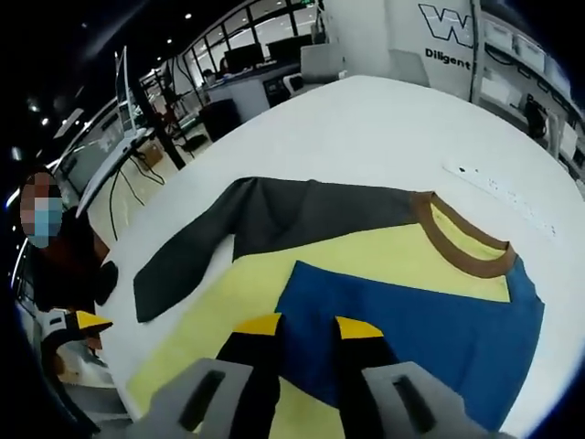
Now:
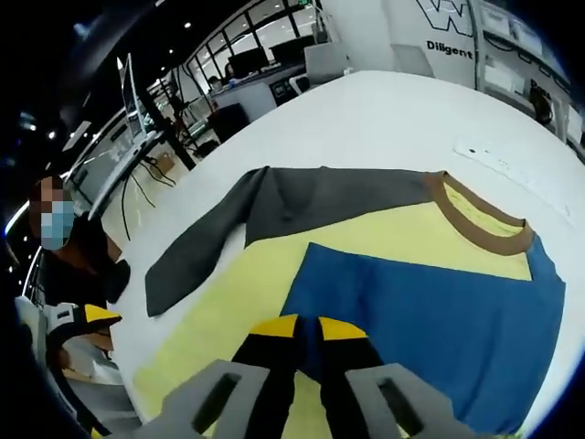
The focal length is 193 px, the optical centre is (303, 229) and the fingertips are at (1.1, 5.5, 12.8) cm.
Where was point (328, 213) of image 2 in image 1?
[316, 230]
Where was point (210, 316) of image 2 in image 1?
[199, 327]
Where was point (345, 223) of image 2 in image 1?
[332, 241]
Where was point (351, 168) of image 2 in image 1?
[340, 184]
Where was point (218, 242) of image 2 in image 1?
[207, 252]
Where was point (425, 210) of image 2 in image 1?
[410, 232]
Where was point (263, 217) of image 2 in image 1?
[251, 230]
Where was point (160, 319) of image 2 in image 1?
[150, 326]
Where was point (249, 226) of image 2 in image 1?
[237, 238]
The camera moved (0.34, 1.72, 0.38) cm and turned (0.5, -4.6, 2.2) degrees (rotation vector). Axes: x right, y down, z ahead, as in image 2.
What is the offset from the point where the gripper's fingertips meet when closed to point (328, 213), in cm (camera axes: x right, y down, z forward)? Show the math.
Same point in image 1: (316, 230)
Lens distortion: small
With the camera's turn undone = (316, 230) rotated by (-0.5, 4.6, -2.2) degrees = (332, 231)
Parallax in y = 231 - 213 = 18 px
Pixels from centre = 231 - 229 = 2 px
Depth = (focal length * move down - pixels from centre * move ahead) / parallax = (193 * 1.72 - 2 * 0.38) / 18 = (331.96 - 0.76) / 18 = 331.2 / 18 = 18.4 cm
Right of the camera = (x - centre x) * depth / focal length = (328 - 303) * 18.4 / 193 = 2.4 cm
Down from the camera = (y - centre y) * depth / focal length = (213 - 229) * 18.4 / 193 = -1.5 cm
From the fingertips = (right, down, depth) - fingertips = (2.4, -1.5, 18.4) - (1.1, 5.5, 12.8) = (1.3, -7.0, 5.6) cm
Would closing now pinch that exact spot? no
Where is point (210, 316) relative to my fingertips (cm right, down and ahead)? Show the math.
Same point in image 1: (199, 327)
Lens distortion: too large to triangulate
Estimated depth ≈ 15.2 cm
Right of the camera ≈ -8.7 cm
Down from the camera ≈ 8.2 cm
From the fingertips = (right, down, depth) - fingertips = (-8.7, 8.2, 15.2) - (1.1, 5.5, 12.8) = (-9.8, 2.7, 2.4) cm
Would closing now pinch that exact spot? no
